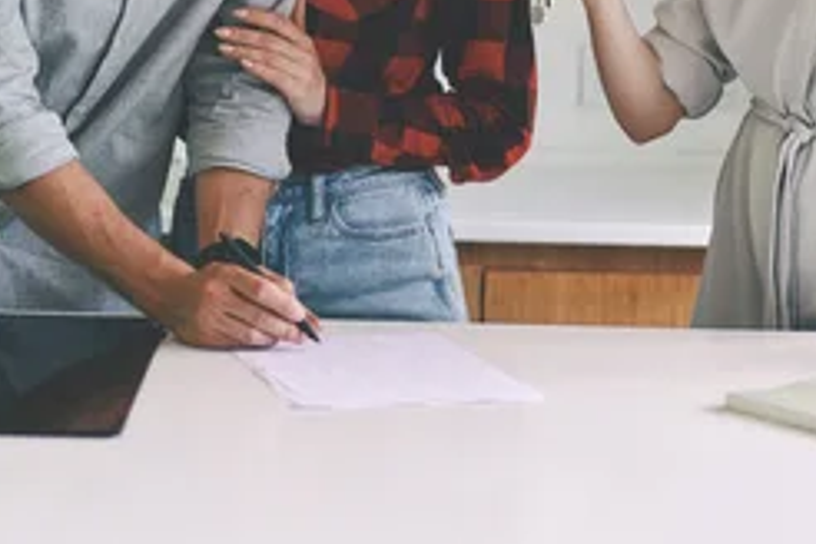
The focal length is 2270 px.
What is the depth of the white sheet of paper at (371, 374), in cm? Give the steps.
Edge pixels: (239, 355), (539, 398)
Real size ~ 25.4 cm
Apparent size = sqrt((539 - 239)**2 + (398 - 355)**2) = 303 px
Depth = focal length * real size / apparent size = 2270 * 25.4 / 303 = 190.3 cm
